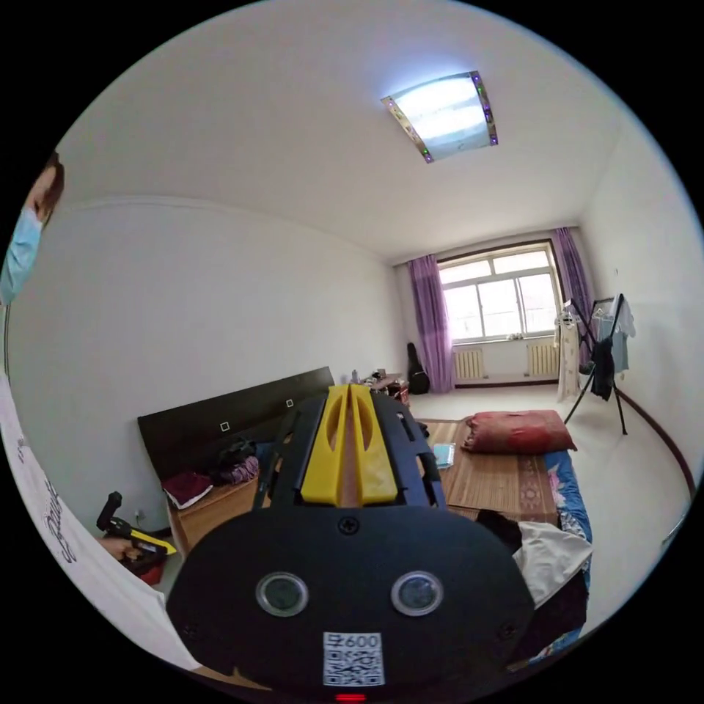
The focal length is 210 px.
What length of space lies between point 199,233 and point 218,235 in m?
0.171

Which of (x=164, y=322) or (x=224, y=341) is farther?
(x=224, y=341)

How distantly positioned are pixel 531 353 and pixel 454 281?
189.8 centimetres

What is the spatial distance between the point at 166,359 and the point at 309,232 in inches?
77.94

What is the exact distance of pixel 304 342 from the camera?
2037 mm

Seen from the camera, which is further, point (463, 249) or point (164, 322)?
point (463, 249)

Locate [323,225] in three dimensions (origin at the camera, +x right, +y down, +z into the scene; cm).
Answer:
(-28.6, -160.1, 213.6)

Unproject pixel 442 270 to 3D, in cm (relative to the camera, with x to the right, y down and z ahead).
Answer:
(179.7, -170.7, 347.7)

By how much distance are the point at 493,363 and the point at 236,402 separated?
12.552 feet

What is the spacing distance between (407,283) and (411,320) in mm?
729

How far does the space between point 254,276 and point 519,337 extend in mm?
3963

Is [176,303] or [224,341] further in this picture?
[224,341]

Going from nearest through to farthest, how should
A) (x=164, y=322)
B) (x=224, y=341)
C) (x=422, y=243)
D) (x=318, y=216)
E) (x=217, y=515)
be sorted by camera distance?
(x=217, y=515) < (x=164, y=322) < (x=224, y=341) < (x=318, y=216) < (x=422, y=243)

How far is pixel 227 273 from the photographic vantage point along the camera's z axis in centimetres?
143.9

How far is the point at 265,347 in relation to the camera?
170.4 cm

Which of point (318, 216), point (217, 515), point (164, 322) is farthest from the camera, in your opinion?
point (318, 216)

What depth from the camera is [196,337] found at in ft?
4.133

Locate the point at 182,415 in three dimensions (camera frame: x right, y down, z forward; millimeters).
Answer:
(-1130, 372, 1120)

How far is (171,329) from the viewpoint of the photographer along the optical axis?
111.7 cm

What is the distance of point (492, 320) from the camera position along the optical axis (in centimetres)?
310.1

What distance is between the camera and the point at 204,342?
4.273 feet

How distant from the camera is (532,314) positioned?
265.3cm

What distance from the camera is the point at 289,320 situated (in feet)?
6.236
